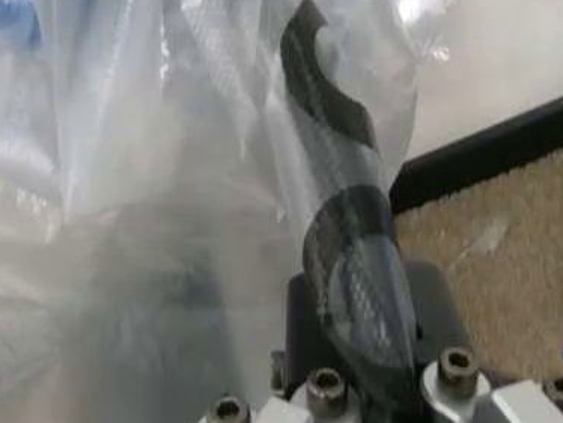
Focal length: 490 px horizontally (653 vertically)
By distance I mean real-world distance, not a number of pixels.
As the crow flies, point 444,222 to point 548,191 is 11 cm.
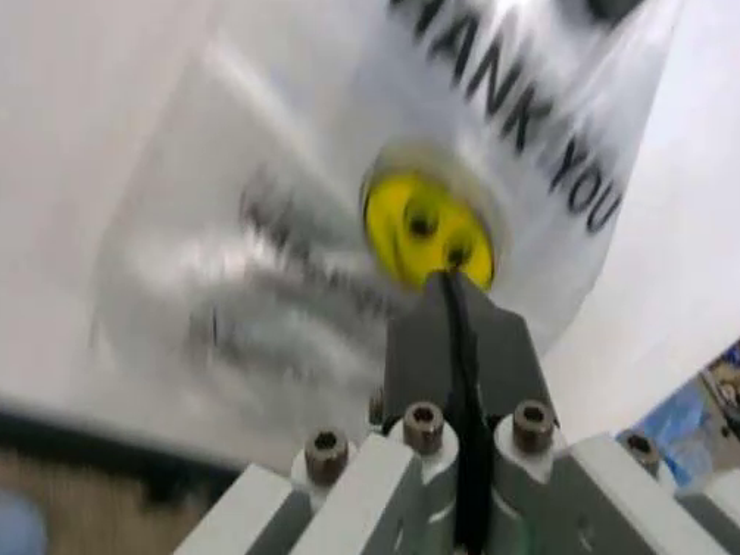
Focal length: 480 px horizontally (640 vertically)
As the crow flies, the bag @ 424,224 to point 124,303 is 19 cm.
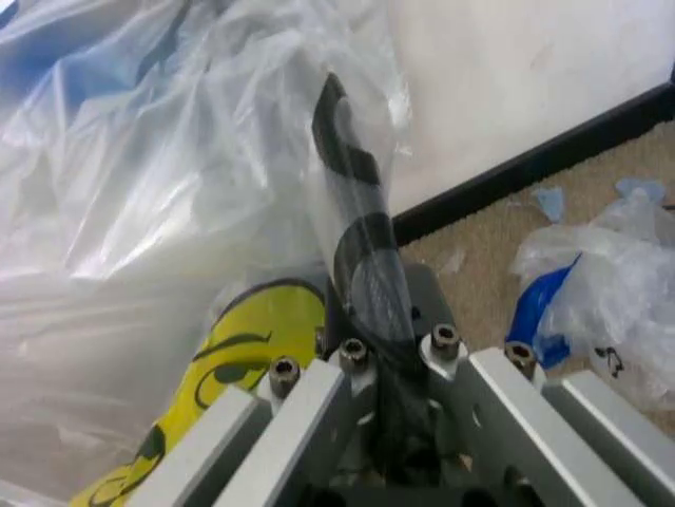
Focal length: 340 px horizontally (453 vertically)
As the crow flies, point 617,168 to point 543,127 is 12 cm.
